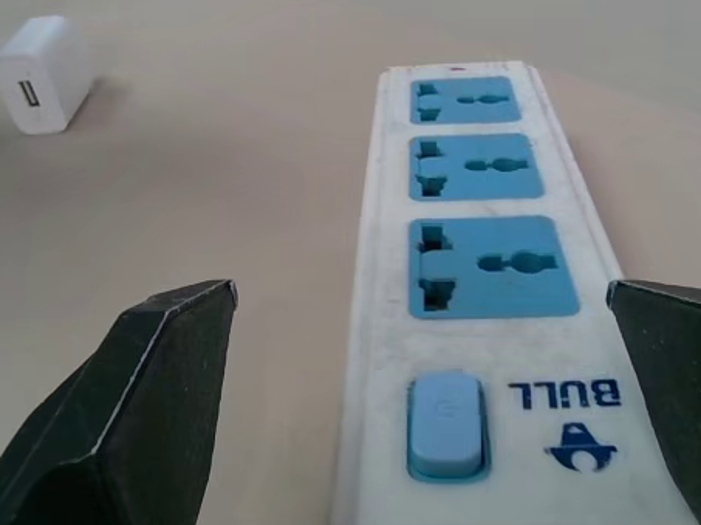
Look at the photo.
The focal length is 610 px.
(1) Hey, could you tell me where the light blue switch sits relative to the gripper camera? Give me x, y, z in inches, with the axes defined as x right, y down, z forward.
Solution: (0.4, 1.2, 3.6)
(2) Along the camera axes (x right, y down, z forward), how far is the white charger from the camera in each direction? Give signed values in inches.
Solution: (-5.6, -2.9, 10.1)
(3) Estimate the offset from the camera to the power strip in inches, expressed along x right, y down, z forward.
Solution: (0.8, 1.2, 3.8)
